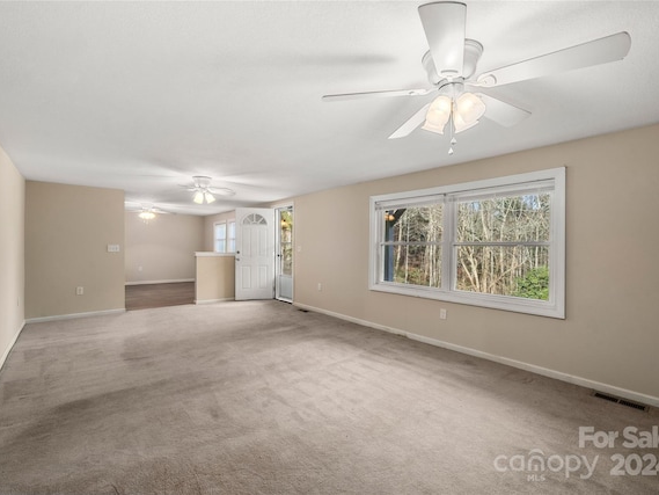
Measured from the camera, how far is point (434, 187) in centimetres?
408

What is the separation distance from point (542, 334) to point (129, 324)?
5414mm

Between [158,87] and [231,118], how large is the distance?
0.59 metres

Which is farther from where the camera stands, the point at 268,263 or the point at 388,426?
the point at 268,263

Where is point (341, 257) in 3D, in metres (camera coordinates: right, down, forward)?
(0.20, 0.18, 5.49)

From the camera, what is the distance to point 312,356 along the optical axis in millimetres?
3558

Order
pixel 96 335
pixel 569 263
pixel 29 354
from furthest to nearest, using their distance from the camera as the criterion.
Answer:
pixel 96 335, pixel 29 354, pixel 569 263

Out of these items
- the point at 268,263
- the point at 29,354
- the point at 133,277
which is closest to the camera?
the point at 29,354

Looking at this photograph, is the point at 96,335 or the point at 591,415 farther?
the point at 96,335

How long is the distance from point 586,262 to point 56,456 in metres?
4.12

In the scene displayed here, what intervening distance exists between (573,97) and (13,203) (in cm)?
565

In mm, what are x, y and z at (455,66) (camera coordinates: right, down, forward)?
(549, -785, 1418)

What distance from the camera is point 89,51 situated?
1657 millimetres

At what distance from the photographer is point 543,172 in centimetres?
314

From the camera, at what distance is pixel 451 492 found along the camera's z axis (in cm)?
163

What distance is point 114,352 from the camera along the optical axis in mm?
3614

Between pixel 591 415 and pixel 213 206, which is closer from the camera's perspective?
pixel 591 415

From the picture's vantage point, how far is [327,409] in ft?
7.91

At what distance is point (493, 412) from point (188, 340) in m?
3.46

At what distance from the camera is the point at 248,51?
166cm

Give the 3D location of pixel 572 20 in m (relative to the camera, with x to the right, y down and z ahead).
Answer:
(1.06, -0.99, 1.42)

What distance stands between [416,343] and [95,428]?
3269mm

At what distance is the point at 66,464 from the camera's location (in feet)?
5.86
